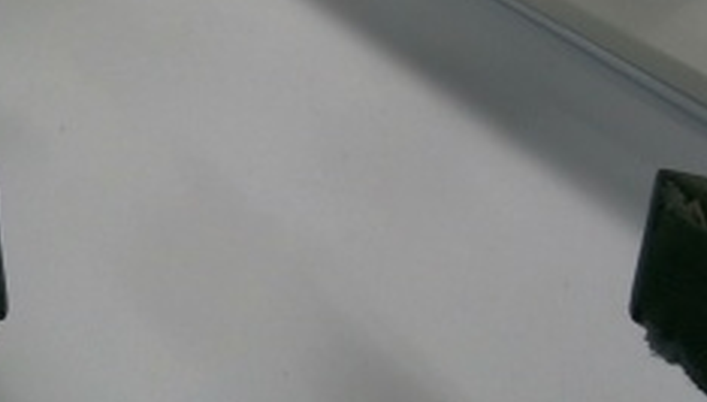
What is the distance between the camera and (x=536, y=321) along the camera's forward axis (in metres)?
0.17

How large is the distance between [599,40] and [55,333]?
181 mm

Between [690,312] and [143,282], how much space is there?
0.13m

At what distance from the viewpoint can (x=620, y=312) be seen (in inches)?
6.95

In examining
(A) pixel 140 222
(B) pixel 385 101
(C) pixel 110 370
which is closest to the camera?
(C) pixel 110 370

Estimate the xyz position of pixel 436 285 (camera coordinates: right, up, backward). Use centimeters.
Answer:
(2.1, -2.2, -17.9)

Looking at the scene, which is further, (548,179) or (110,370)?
(548,179)

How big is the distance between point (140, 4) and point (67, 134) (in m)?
0.06

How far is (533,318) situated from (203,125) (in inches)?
4.34

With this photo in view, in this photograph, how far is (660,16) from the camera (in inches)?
8.14

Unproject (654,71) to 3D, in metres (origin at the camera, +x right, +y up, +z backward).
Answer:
(0.087, 0.039, -0.205)

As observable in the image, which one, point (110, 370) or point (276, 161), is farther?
point (276, 161)

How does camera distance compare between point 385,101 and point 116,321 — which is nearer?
point 116,321

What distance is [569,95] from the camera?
212 millimetres

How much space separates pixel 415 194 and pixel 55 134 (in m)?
0.12

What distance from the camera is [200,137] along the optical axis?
202mm

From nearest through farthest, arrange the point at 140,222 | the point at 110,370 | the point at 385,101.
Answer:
the point at 110,370, the point at 140,222, the point at 385,101

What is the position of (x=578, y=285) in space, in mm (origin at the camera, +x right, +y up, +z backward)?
(57, -21, -180)

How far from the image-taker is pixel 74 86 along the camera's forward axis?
21.2 cm

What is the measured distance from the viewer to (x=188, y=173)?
195mm

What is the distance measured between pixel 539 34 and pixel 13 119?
0.582 ft

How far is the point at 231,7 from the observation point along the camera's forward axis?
232mm

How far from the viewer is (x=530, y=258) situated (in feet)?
0.60
